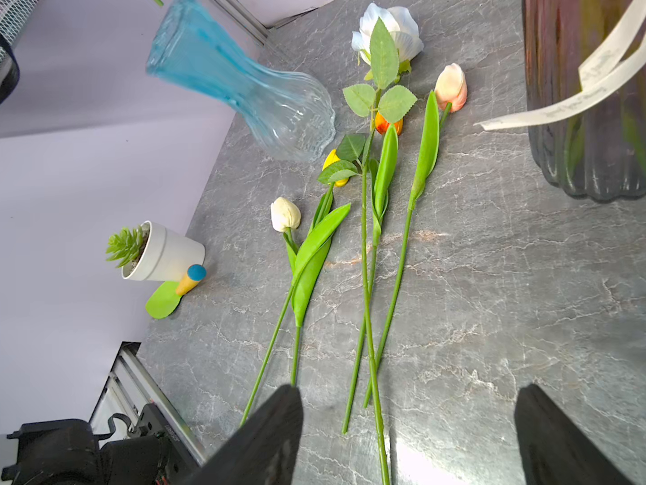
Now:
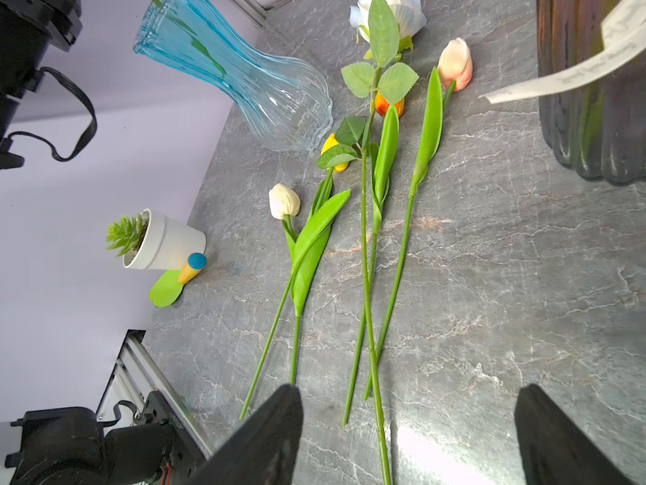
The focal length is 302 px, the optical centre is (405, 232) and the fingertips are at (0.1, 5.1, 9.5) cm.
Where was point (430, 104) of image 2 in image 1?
[427, 124]
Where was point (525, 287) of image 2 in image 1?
[517, 297]
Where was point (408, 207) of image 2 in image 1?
[407, 220]
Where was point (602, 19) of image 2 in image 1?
[579, 64]
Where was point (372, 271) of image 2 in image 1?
[371, 282]
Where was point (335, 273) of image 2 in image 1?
[335, 284]
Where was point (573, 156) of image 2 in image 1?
[560, 176]
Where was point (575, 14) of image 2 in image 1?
[557, 54]
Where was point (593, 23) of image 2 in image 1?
[572, 65]
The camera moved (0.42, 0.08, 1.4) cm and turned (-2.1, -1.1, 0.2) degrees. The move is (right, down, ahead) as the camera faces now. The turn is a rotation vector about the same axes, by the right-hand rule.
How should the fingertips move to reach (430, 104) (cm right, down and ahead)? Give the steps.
In image 1: (427, 124)
Lens distortion: small
Without the rotation = (427, 124) rotated by (2.1, 1.1, -0.2) degrees = (433, 111)
Shift in y = 111 - 104 = 7 px, too small to triangulate
Estimated depth ≈ 28.8 cm
Right of the camera ≈ 2.4 cm
Down from the camera ≈ -11.4 cm
Offset = (right, down, depth) - fingertips = (2.4, -11.4, 28.8) - (0.1, 5.1, 9.5) = (2.3, -16.5, 19.3) cm
Would closing now pinch that exact spot? no
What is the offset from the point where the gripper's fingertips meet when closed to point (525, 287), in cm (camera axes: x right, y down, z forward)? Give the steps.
In image 1: (517, 297)
Lens distortion: small
Without the rotation = (517, 297) rotated by (2.1, 1.1, -0.2) degrees = (523, 286)
Shift in x = 523 - 525 = -2 px, too small to triangulate
Estimated depth ≈ 22.0 cm
Right of the camera ≈ 8.8 cm
Down from the camera ≈ 3.7 cm
Offset = (right, down, depth) - fingertips = (8.8, 3.7, 22.0) - (0.1, 5.1, 9.5) = (8.7, -1.4, 12.5) cm
Would closing now pinch that exact spot? no
